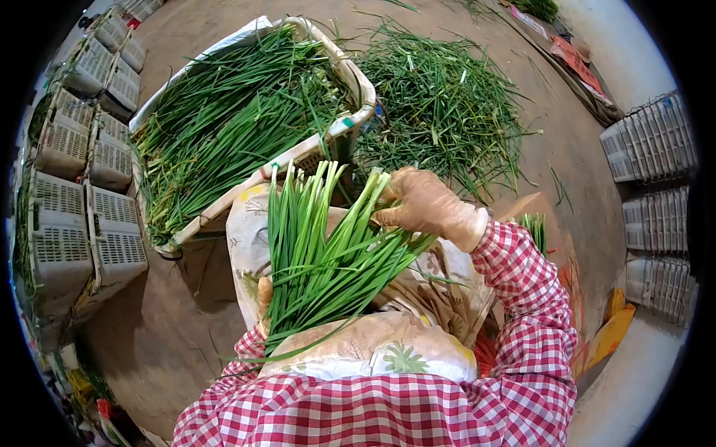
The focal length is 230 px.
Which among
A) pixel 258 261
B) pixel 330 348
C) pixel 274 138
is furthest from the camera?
pixel 274 138

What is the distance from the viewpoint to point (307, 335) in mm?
257

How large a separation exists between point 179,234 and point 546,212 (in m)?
1.01

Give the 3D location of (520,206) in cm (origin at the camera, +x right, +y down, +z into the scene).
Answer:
(50.0, -5.7, 56.2)

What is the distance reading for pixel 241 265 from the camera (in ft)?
1.15

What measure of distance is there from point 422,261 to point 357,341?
0.27m

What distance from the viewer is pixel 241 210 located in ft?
1.16

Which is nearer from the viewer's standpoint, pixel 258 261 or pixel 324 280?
pixel 324 280

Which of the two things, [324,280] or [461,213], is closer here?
[461,213]

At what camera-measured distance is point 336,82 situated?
1.674ft

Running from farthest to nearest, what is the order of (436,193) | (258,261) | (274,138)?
(274,138) → (258,261) → (436,193)

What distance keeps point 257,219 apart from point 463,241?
0.31 m

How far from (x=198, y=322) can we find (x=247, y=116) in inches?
33.68

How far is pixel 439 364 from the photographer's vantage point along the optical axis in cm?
20.4

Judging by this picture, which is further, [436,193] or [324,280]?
[324,280]

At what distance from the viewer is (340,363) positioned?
200 mm

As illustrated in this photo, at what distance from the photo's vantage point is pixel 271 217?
334 millimetres

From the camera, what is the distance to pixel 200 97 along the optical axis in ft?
1.46

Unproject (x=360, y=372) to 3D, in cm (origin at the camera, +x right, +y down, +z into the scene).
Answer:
(0.5, 14.7, 19.4)

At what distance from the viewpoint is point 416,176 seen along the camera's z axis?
26.3 centimetres

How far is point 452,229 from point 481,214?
0.135 feet

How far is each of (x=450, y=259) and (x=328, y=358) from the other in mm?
296

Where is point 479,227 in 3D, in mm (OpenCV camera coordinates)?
(133, 3, 221)
